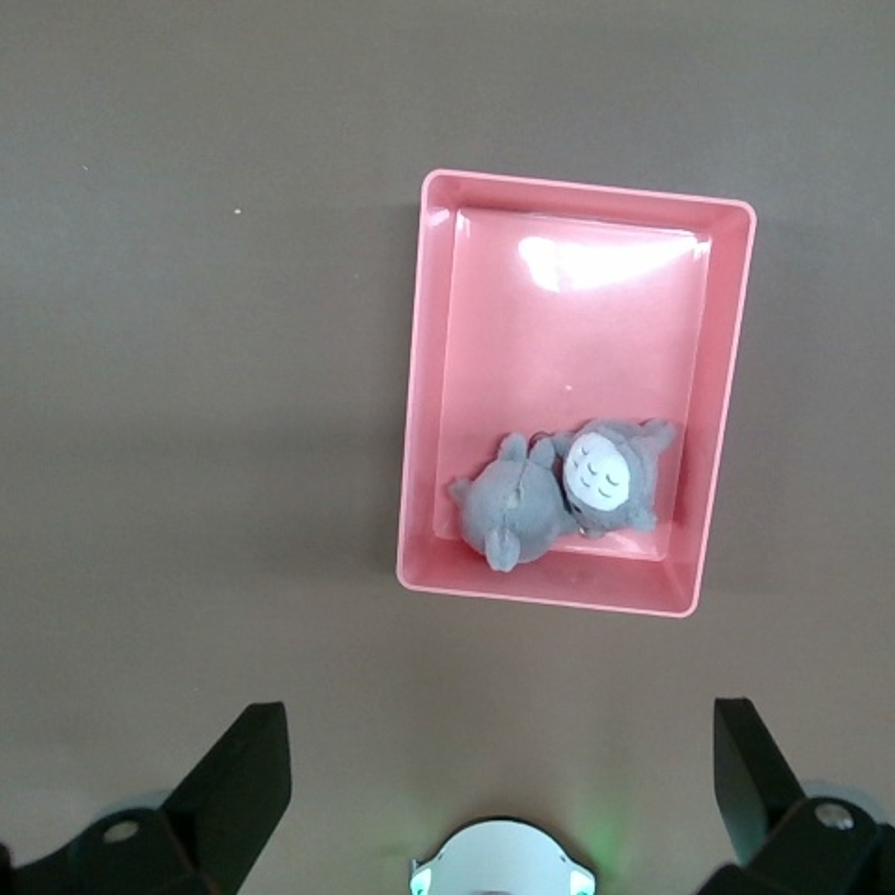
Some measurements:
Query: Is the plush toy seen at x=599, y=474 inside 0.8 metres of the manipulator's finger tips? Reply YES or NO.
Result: YES
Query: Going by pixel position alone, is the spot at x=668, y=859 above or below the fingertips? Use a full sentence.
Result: In the camera image, the spot at x=668, y=859 is below the fingertips.
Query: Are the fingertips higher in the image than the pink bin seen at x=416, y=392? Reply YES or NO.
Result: NO.
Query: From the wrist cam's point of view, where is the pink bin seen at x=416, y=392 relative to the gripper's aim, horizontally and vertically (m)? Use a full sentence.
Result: The end effector points straight at the pink bin seen at x=416, y=392 after shifting 0.088 metres left and 0.058 metres up.
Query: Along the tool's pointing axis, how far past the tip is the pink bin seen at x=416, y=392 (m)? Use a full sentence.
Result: Only counting the approach direction, the pink bin seen at x=416, y=392 is forward of the fingertip plane by 0.408 metres.
